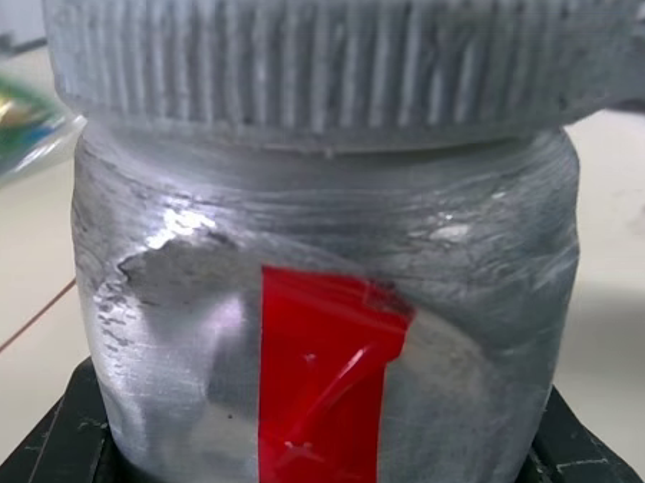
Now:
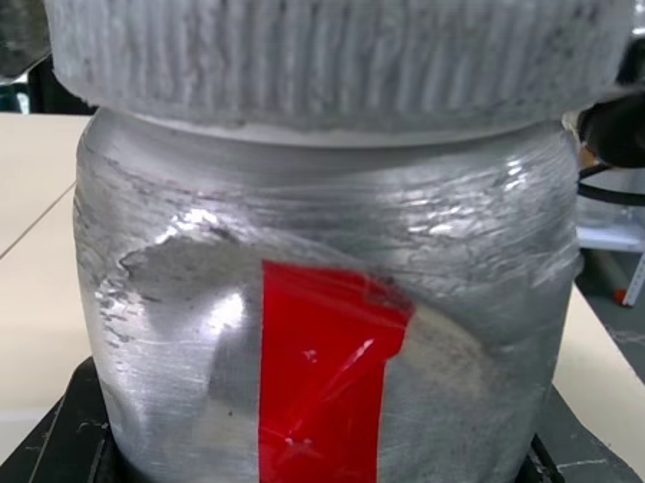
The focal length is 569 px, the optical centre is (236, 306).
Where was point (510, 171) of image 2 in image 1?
moved
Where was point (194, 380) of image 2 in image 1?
moved
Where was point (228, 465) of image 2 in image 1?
moved
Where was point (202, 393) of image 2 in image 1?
moved
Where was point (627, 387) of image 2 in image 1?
out of view
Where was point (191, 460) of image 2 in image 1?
moved
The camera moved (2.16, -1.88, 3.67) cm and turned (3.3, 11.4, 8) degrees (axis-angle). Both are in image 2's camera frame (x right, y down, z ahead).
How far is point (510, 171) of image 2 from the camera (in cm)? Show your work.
Same point in image 1: it moved, so can't triangulate
Estimated depth ≈ 5.4 cm
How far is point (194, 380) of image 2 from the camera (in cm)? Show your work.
Same point in image 1: it moved, so can't triangulate
Estimated depth ≈ 5.7 cm
